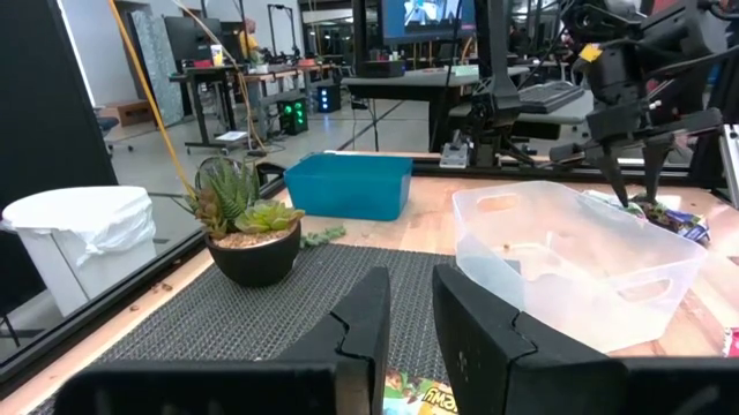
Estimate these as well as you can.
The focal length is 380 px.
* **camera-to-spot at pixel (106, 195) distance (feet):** 4.6
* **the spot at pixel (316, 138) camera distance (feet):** 14.1
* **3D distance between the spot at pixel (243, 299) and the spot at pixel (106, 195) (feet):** 4.5
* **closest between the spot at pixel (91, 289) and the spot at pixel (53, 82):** spot at pixel (91, 289)
